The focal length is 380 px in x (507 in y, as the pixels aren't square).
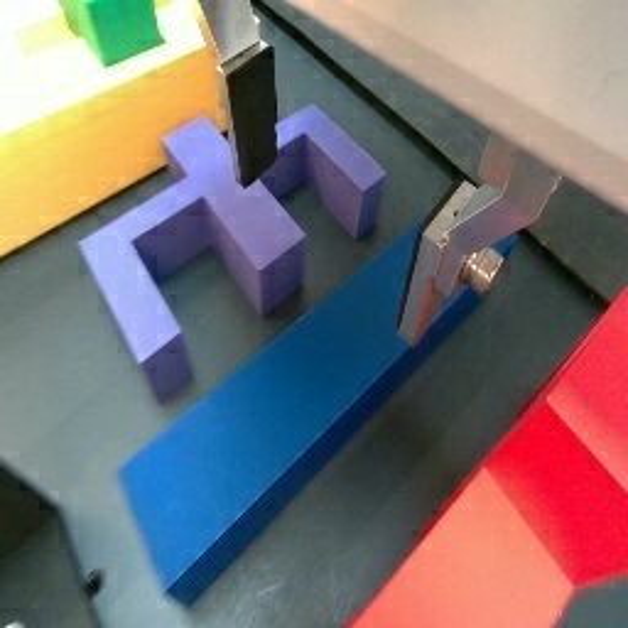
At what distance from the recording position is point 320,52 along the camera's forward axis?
1.093 ft

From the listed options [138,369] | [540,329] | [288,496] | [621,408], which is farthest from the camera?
[540,329]

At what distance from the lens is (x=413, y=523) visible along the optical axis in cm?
16.9

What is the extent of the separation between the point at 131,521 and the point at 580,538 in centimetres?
16.0

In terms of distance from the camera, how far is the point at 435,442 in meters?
0.186

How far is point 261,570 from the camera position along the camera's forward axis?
0.157 meters

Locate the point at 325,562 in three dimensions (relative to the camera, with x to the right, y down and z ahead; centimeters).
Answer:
(0.8, 7.9, 16.0)

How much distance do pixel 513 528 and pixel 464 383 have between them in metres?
0.102

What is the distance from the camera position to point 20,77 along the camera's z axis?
0.690ft

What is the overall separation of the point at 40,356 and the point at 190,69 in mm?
151

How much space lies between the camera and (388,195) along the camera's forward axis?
26.3 centimetres

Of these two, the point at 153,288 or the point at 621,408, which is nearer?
the point at 621,408

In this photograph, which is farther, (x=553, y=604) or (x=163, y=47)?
(x=163, y=47)

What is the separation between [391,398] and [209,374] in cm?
9.3

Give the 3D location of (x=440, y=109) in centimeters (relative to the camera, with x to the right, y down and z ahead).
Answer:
(9.6, -11.0, 27.3)

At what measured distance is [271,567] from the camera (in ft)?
0.518

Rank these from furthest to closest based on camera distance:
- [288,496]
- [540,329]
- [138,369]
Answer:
1. [540,329]
2. [138,369]
3. [288,496]

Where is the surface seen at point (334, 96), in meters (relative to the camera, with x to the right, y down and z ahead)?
(0.023, -0.132, 0.311)

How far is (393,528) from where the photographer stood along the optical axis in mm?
167

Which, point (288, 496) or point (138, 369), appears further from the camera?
point (138, 369)

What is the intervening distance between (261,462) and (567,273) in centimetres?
20.8

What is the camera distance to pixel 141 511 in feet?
0.427

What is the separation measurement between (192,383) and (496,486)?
140 mm
